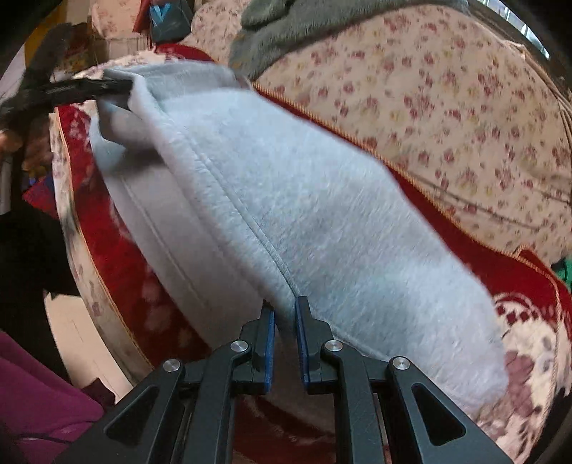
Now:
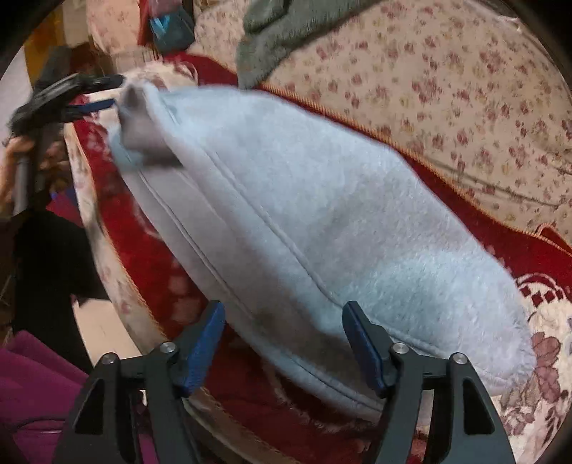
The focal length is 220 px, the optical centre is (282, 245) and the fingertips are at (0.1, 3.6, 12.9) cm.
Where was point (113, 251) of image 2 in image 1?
[86, 249]
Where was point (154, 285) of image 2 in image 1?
[126, 290]
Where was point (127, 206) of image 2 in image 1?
[103, 204]
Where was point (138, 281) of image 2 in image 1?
[110, 284]
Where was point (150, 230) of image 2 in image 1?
[124, 231]
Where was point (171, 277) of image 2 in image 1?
[143, 284]
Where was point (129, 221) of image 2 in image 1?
[104, 220]
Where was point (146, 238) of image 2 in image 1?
[120, 240]
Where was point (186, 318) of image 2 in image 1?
[158, 326]
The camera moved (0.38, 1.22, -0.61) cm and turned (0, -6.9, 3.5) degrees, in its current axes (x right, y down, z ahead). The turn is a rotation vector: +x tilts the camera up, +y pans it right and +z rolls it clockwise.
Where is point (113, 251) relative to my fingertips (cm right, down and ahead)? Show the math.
In image 1: (86, 249)
Lens distortion: too large to triangulate
Depth by eye ≈ 22.9 cm
Right of the camera ≈ -22.6 cm
Down from the camera ≈ 0.7 cm
From the fingertips = (right, down, depth) - fingertips = (-22.6, 0.7, 22.9) - (0.1, 3.6, 12.9) = (-22.7, -2.9, 10.0) cm
Between the fingers? no
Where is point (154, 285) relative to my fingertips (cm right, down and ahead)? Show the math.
In image 1: (126, 290)
Lens distortion: too large to triangulate
Depth by eye ≈ 20.0 cm
Right of the camera ≈ -13.4 cm
Down from the camera ≈ 4.2 cm
From the fingertips = (right, down, depth) - fingertips = (-13.4, 4.2, 20.0) - (0.1, 3.6, 12.9) = (-13.5, 0.6, 7.1) cm
Between the fingers? no
